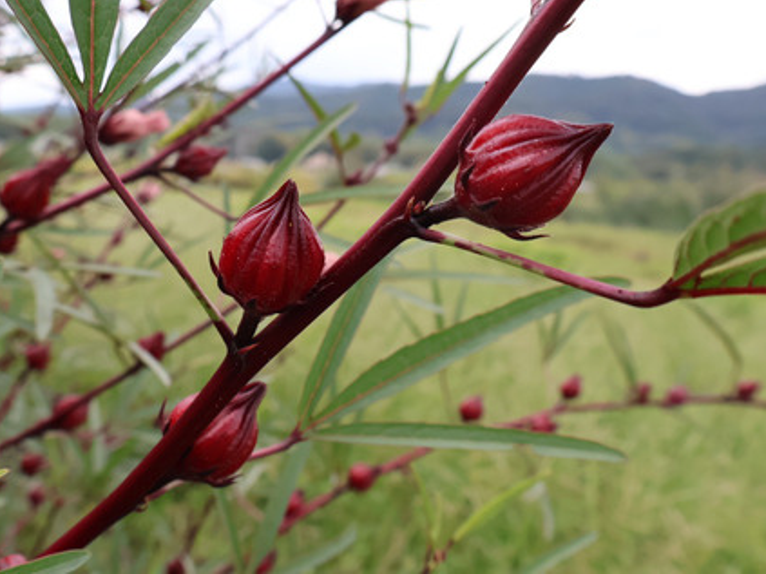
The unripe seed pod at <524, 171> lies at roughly 22.6 cm from the camera.
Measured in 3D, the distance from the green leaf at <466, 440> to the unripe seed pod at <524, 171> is 10.9 cm.
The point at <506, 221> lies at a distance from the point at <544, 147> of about 2.0 cm.
